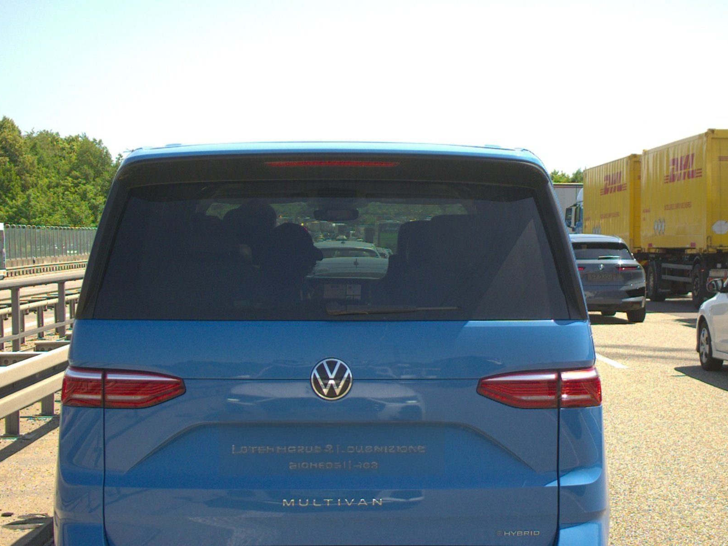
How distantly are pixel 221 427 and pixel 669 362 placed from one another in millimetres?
15487

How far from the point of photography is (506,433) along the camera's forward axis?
15.8 feet

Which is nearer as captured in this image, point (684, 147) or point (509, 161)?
point (509, 161)

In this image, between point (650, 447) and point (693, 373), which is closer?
point (650, 447)

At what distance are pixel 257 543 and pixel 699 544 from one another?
383cm

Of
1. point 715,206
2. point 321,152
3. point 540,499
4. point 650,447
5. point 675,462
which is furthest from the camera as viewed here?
point 715,206

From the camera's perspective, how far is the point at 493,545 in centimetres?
484

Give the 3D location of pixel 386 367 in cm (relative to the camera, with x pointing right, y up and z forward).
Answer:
(7, -29, 484)

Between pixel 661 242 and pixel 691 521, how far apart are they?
1310 inches

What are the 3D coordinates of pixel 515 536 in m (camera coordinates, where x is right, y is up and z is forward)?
(0.47, -0.81, 4.84)

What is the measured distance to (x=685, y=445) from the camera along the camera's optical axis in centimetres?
1182

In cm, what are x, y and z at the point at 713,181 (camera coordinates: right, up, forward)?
(792, 206, 3529)

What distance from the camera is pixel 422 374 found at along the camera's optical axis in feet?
15.8

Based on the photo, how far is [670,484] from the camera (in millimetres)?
9948

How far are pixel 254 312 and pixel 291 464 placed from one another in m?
0.53

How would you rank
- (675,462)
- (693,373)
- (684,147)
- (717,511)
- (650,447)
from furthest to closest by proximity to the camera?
(684,147), (693,373), (650,447), (675,462), (717,511)

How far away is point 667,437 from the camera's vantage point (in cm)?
1234

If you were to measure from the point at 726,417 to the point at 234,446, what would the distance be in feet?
31.3

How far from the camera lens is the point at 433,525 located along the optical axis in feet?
15.7

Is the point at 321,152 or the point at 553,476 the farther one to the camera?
the point at 321,152

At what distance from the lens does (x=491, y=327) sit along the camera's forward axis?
485 cm

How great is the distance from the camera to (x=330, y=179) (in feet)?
16.0

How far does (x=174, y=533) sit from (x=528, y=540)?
3.60 ft
